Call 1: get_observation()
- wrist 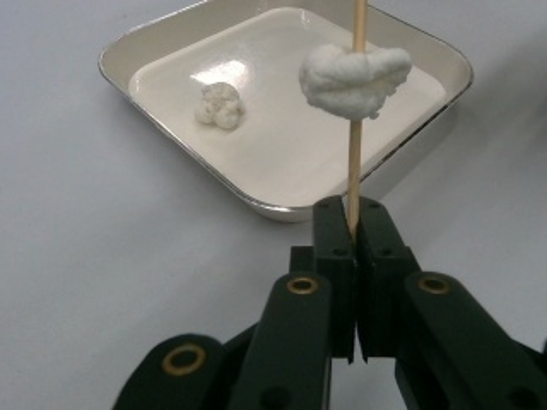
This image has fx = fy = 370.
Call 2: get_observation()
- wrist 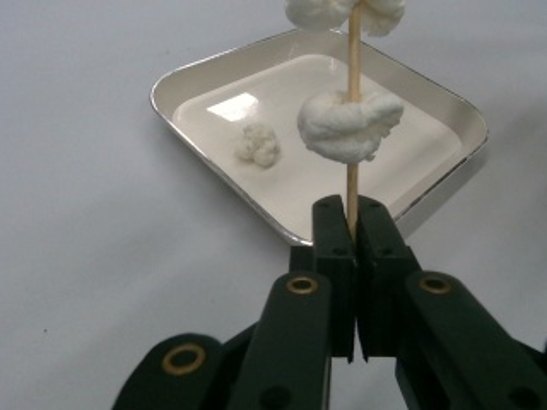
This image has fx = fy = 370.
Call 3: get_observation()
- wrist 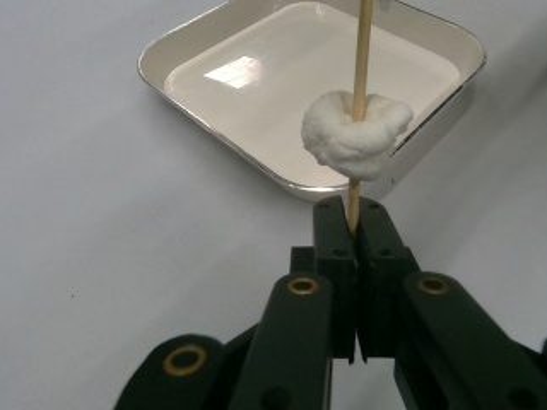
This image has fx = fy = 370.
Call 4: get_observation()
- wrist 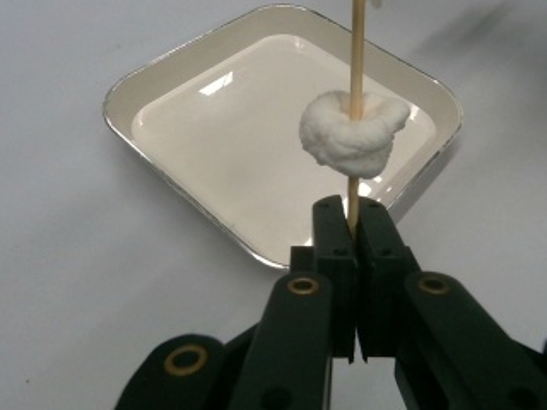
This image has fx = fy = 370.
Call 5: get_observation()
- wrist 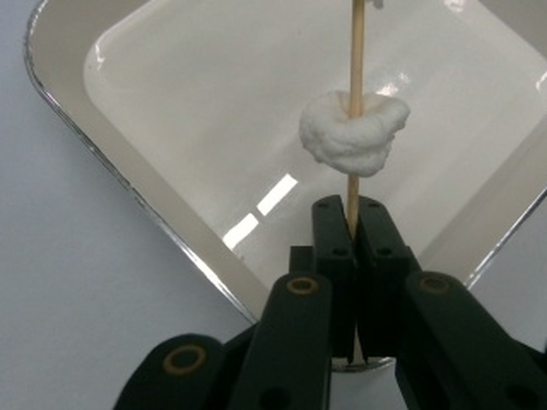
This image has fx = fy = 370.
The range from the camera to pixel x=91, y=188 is 4.9 in.
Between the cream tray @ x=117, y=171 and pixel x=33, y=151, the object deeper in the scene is pixel x=33, y=151.
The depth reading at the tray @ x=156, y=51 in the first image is 8.3 in.
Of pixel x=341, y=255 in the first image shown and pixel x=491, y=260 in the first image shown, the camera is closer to pixel x=341, y=255 in the first image shown.
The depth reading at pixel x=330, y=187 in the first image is 6.3 in.
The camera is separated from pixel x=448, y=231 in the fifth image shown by 4.6 in.
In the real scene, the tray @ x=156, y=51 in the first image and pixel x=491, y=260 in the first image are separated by 7.8 in, point to point.
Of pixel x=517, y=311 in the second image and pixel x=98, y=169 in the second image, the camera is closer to pixel x=517, y=311 in the second image.
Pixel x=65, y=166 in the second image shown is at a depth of 7.5 in.
